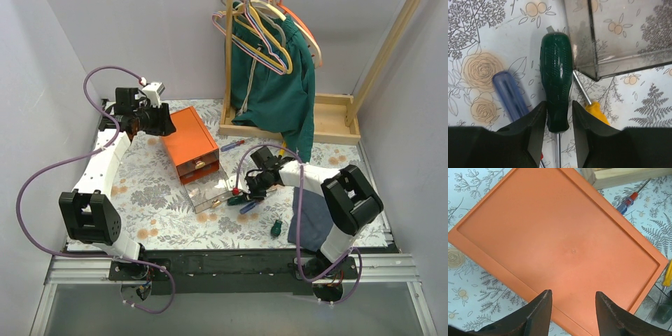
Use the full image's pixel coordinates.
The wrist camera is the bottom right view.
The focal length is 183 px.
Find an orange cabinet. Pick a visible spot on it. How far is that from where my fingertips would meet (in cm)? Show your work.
Where the fingertips would meet: at (573, 294), depth ≈ 14.9 cm
Orange cabinet: at (560, 248), depth ≈ 22.1 cm
Forward = object depth − fingertip depth = 22.1 − 14.9 = 7.2 cm
Right of the fingertips ≈ -1.6 cm
Down from the fingertips ≈ -4.8 cm
Straight-line distance = √(forward² + right² + down²) = √(7.2² + (-1.6)² + (-4.8)²) = 8.8 cm
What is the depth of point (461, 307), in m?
0.321
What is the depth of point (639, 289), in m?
0.246
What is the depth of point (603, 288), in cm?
23.3
